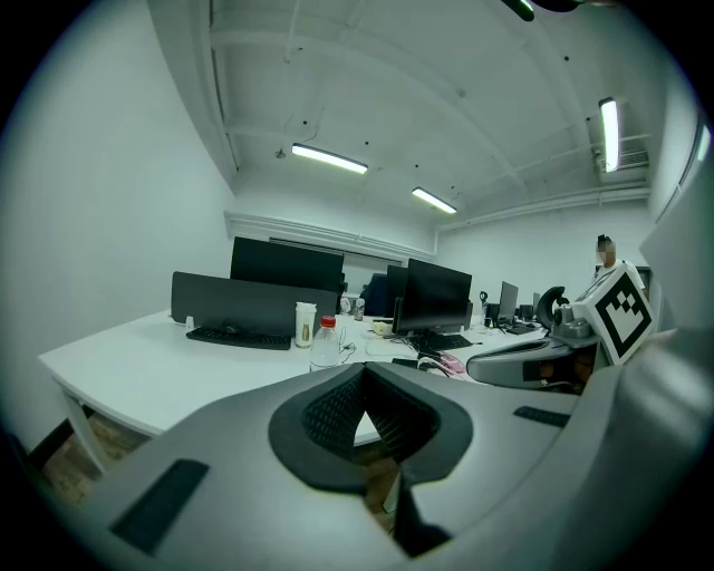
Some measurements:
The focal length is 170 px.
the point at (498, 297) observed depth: 2.86 m.
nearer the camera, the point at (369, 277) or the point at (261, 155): The point at (261, 155).
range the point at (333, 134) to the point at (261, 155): 1.45 m.
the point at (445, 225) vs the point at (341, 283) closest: The point at (341, 283).
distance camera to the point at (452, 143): 2.03 m.
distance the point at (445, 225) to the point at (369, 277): 2.47 m.
